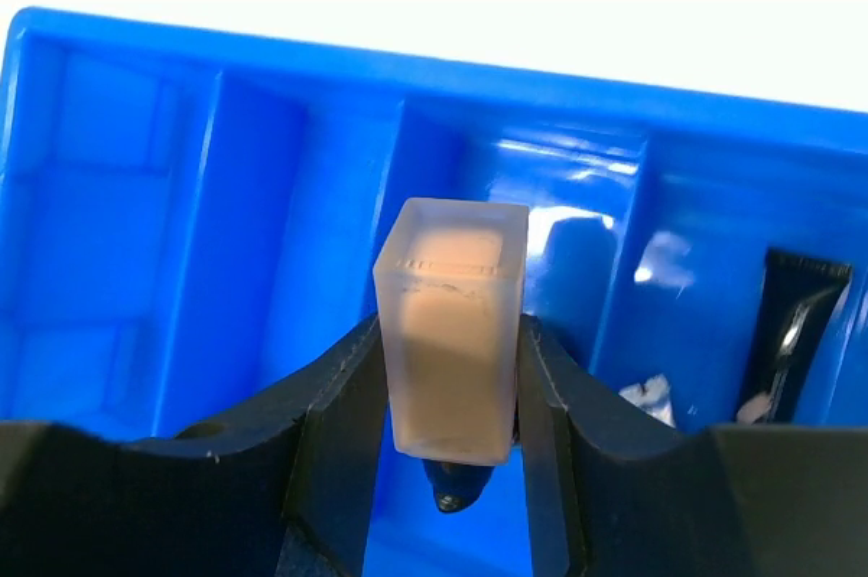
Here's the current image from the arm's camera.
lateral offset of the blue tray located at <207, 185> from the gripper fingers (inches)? Left by 4.0 inches
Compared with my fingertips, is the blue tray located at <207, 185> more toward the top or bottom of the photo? Top
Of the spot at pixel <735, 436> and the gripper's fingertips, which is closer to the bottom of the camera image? The spot at pixel <735, 436>
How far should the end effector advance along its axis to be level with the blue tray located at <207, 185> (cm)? Approx. 8.5 centimeters
